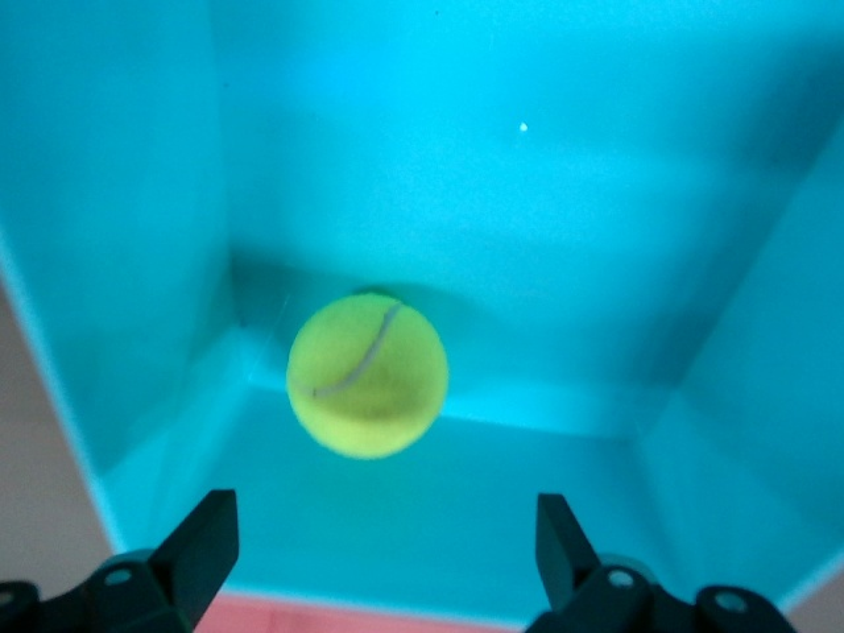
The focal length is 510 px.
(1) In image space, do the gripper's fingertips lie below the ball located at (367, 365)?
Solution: Yes.
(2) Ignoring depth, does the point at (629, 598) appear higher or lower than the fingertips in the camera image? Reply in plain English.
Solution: The point at (629, 598) is lower in the camera image.
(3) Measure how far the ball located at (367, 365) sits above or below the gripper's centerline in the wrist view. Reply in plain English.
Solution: In the wrist view, the vertical jog that puts the tool tip in line with the ball located at (367, 365) is 1.5 in up.
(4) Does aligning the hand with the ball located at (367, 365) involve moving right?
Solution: No
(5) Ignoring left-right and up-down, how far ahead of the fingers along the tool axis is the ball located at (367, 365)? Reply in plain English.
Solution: The gripper's remaining advance to be level with the ball located at (367, 365) is 1.3 in.
